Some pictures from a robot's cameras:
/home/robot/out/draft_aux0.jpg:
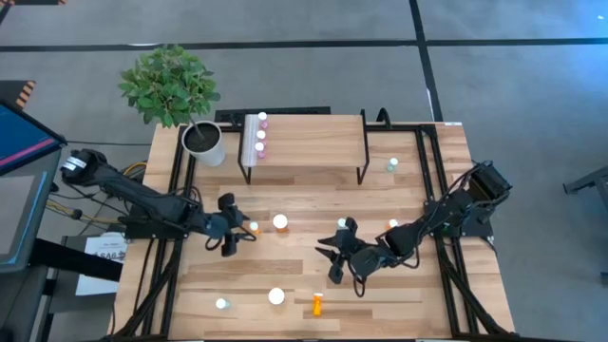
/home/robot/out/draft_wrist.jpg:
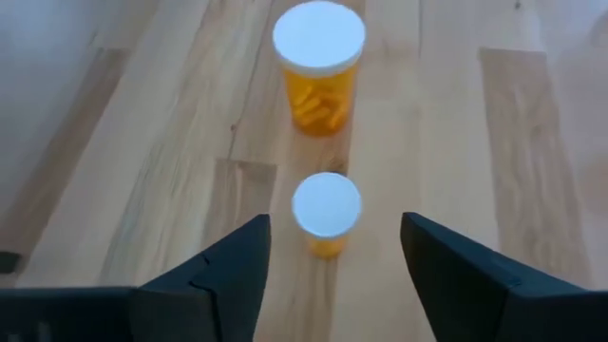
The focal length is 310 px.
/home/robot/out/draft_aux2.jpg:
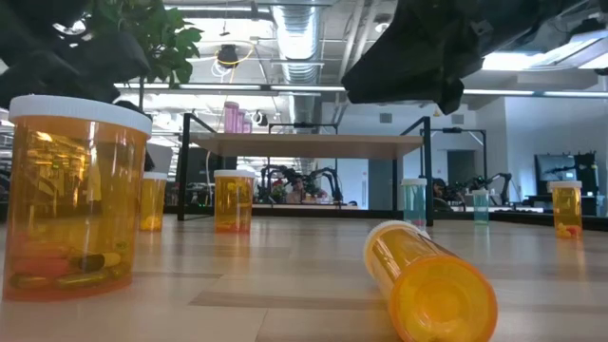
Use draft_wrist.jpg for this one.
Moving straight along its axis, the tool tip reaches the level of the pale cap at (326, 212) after 0.4 in.
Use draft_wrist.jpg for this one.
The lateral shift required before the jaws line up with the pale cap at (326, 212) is 0.1 in left.
